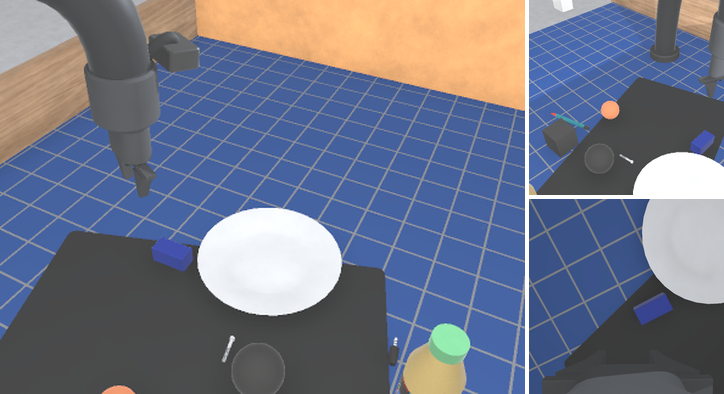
[request] How far off is the block at (x=653, y=308) from whoever took this picture?
(1) 9.4 inches
(2) 4.9 inches
[reply] (1)
[request] Range to the spot at (x=552, y=217)?
(1) 10.0 inches
(2) 44.8 inches
(3) 27.2 inches
(4) 16.5 inches
[reply] (1)
[request] is the camera less than 7 inches away from the plate at (x=703, y=247)
(1) No
(2) Yes
[reply] (1)
[request] What depth does the camera see the spot at (x=596, y=240) at?
(1) 4.9 inches
(2) 10.1 inches
(3) 21.2 inches
[reply] (2)
[request] I want to know how far the spot at (x=543, y=345) is from the camera.
(1) 11.0 inches
(2) 21.3 inches
[reply] (1)
